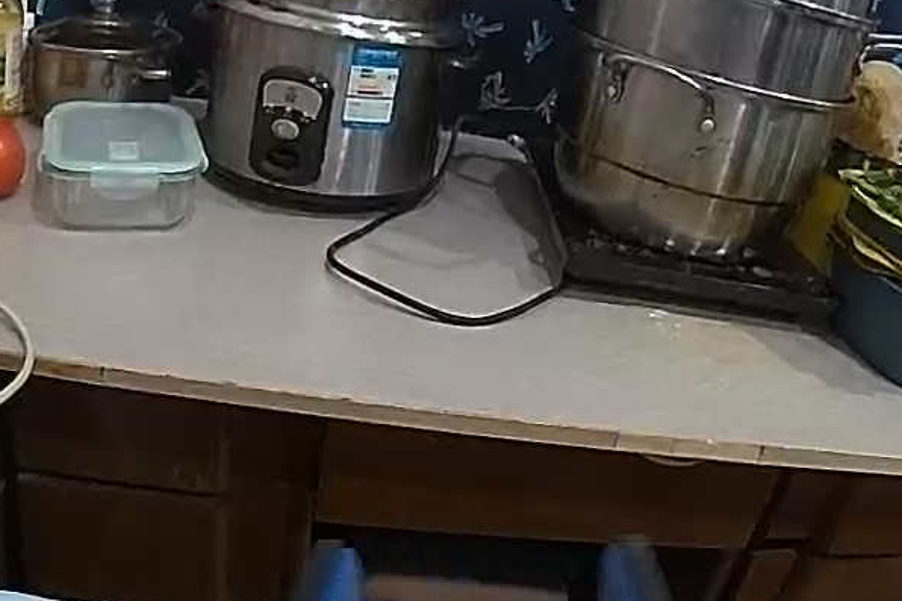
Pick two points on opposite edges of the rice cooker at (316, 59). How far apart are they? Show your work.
Real span ≈ 22.9 cm
Endpoints: (215, 54), (454, 68)
Span in pixels = sqrt((454 - 215)^2 + (68 - 54)^2) = 239 px
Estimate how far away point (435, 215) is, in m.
0.947
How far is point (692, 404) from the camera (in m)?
0.703
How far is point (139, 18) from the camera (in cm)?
109.0
